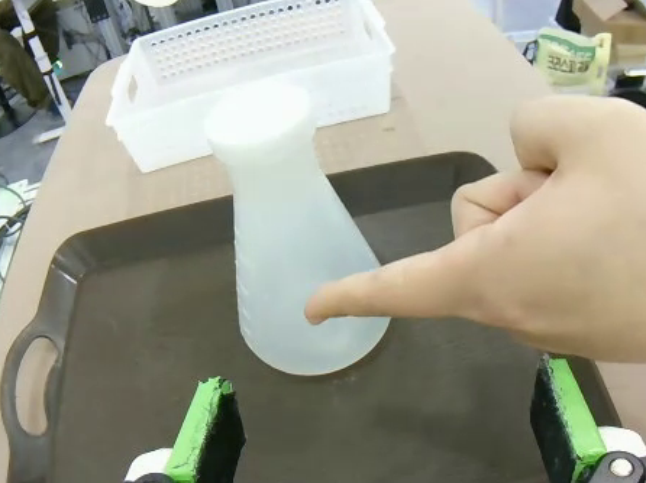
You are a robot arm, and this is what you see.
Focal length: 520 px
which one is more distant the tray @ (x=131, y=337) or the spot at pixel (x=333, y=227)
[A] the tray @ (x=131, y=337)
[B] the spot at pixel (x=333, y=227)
[A]
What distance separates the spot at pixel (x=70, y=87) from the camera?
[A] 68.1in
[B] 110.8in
[B]
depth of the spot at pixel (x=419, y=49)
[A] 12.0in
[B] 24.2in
[B]
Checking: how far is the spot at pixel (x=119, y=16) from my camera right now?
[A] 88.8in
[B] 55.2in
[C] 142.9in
[A]
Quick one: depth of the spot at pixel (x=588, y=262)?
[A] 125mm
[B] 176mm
[A]
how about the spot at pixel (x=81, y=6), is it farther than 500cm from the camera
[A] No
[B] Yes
[A]
